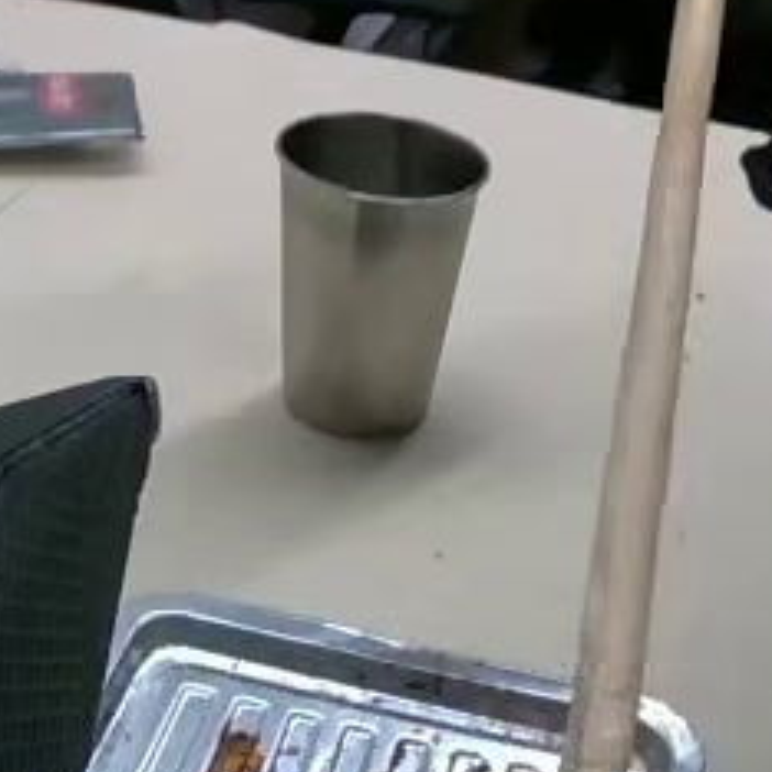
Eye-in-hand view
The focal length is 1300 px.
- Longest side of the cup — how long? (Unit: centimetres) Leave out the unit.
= 10
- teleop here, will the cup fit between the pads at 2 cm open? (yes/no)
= no
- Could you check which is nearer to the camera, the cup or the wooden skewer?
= wooden skewer
